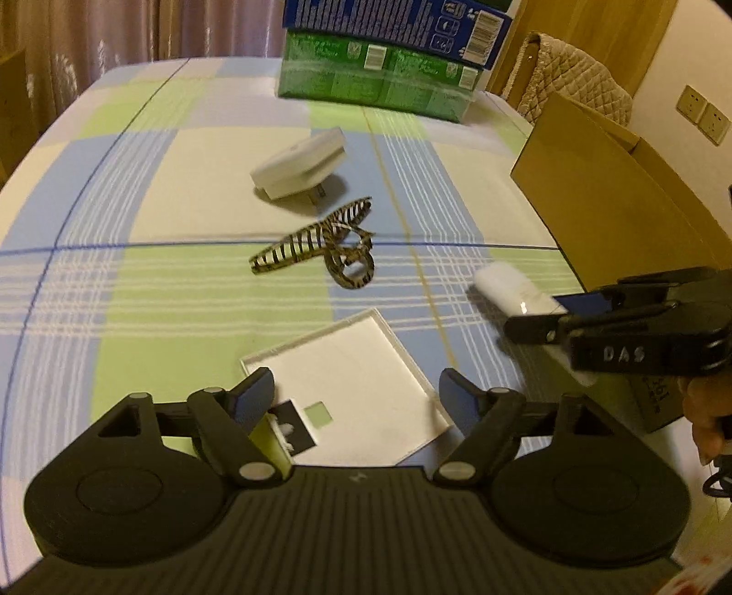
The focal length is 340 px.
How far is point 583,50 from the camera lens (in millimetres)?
511

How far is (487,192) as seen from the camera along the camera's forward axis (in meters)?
0.342

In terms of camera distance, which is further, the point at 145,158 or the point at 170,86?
the point at 170,86

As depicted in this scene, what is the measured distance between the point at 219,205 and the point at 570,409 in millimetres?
259

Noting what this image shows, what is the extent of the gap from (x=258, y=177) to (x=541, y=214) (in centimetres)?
29.7

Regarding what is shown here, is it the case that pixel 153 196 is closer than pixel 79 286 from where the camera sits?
No

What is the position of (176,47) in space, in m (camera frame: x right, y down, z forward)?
(-0.692, -0.924, 0.910)

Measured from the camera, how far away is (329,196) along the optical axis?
0.279 meters

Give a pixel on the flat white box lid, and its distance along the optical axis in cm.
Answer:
(352, 380), 18.6 cm

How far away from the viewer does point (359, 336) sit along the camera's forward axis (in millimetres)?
205

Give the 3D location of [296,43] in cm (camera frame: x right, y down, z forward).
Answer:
(-7.3, -29.1, 32.1)

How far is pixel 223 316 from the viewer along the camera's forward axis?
7.60 inches

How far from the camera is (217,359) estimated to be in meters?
0.176

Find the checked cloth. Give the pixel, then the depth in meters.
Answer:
(183, 284), 0.200 meters

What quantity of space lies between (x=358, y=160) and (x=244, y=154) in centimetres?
11.1

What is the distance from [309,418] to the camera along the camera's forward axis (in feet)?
0.550

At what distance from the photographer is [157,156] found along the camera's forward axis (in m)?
0.269

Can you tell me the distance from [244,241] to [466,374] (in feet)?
0.575

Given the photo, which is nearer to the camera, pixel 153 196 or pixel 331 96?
pixel 153 196
